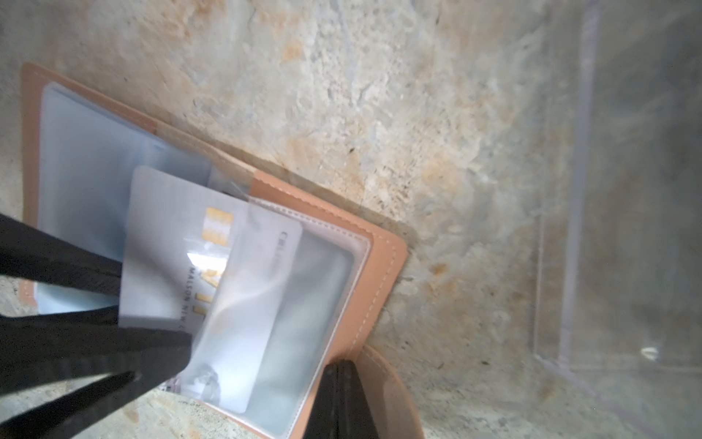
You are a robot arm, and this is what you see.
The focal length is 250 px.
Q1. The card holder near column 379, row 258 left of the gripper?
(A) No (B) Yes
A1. A

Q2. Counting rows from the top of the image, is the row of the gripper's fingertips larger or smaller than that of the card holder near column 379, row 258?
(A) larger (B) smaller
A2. A

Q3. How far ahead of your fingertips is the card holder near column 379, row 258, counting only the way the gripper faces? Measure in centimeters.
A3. 1.4 cm

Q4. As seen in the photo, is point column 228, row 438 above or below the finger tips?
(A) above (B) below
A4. B

